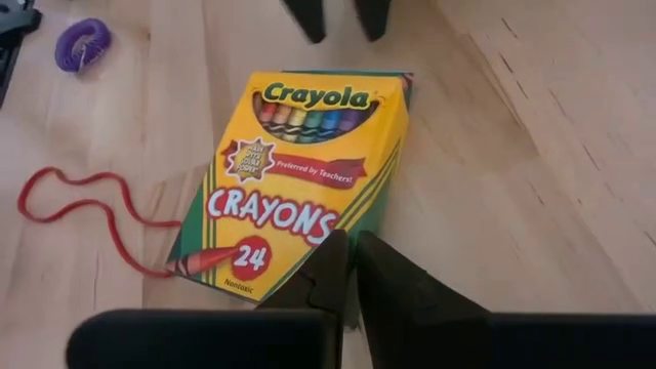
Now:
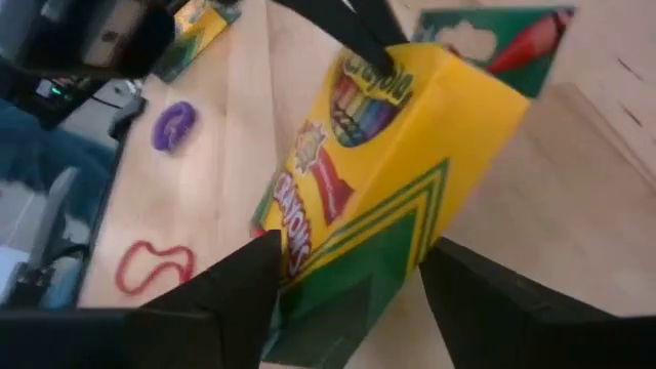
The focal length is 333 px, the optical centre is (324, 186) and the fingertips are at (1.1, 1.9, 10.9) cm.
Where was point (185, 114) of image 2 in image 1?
[98, 32]
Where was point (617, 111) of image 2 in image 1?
[497, 58]
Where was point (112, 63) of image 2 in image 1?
out of view
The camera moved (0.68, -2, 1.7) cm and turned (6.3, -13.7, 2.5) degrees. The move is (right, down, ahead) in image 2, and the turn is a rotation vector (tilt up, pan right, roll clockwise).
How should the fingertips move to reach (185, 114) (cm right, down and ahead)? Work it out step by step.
Match in image 1: (98, 32)
Lens distortion: small
Without the rotation = (98, 32) rotated by (-6.3, 13.7, -2.5) degrees = (201, 96)
Parallax in y = 96 - 114 = -18 px
Pixels from centre = 96 - 186 = -90 px
Depth = (focal length · move down - pixels from centre · move ahead) / parallax = (333 · (-2) - (-90) · 1.7) / (-18) = (-666 - (-153)) / (-18) = -513 / (-18) = 28.5 cm
Right of the camera = (x - centre x) · depth / focal length = (185 - 324) · 28.5 / 333 = -11.9 cm
Down from the camera = (y - centre y) · depth / focal length = (114 - 186) · 28.5 / 333 = -6.2 cm
Offset = (right, down, depth) - fingertips = (-11.9, -6.2, 28.5) - (1.1, 1.9, 10.9) = (-13.0, -8.1, 17.6) cm
Would the fingertips close on that exact spot? no
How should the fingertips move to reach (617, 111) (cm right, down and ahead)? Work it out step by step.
Match in image 1: (497, 58)
Lens distortion: small
Without the rotation = (497, 58) rotated by (-6.3, 13.7, -2.5) degrees = (598, 71)
Parallax in y = 71 - 111 = -40 px
Pixels from centre = 71 - 186 = -115 px
Depth = (focal length · move down - pixels from centre · move ahead) / parallax = (333 · (-2) - (-115) · 1.7) / (-40) = (-666 - (-195.5)) / (-40) = -470.5 / (-40) = 11.8 cm
Right of the camera = (x - centre x) · depth / focal length = (617 - 324) · 11.8 / 333 = 10.4 cm
Down from the camera = (y - centre y) · depth / focal length = (111 - 186) · 11.8 / 333 = -2.7 cm
Offset = (right, down, depth) - fingertips = (10.4, -2.7, 11.8) - (1.1, 1.9, 10.9) = (9.3, -4.6, 0.9) cm
Would the fingertips close on that exact spot? no
